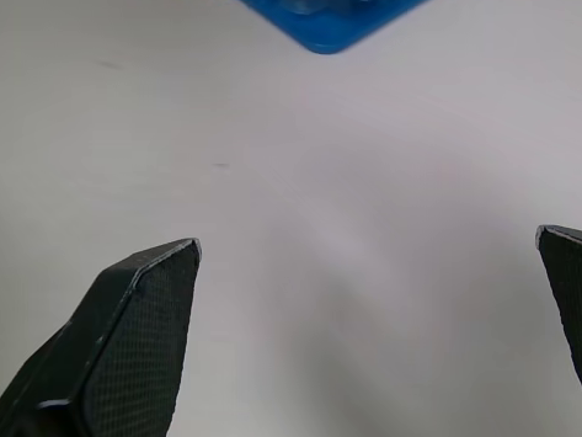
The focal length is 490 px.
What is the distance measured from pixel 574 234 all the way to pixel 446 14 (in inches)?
8.84

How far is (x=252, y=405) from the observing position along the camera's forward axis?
14.3 cm

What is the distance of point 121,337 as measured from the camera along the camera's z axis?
0.07m

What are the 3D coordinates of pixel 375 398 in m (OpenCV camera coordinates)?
(0.026, 0.055, 0.148)

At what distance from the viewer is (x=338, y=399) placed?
149 millimetres

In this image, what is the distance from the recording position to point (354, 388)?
15.1 cm

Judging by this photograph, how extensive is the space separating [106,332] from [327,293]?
0.11 metres

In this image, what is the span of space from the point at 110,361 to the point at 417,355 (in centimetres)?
11.4

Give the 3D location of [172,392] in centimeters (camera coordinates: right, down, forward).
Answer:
(-2.0, 3.0, 8.4)

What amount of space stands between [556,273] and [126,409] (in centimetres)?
7.8

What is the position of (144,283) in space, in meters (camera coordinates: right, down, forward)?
(-0.022, 0.010, 0.074)

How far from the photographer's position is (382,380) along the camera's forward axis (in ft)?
0.50

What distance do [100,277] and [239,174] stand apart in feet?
0.44

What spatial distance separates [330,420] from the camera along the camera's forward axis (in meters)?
0.14

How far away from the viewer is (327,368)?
154 mm

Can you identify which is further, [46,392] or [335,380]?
[335,380]

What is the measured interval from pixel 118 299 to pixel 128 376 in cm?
1.0

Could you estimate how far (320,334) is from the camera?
161 mm

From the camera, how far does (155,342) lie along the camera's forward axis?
0.251ft
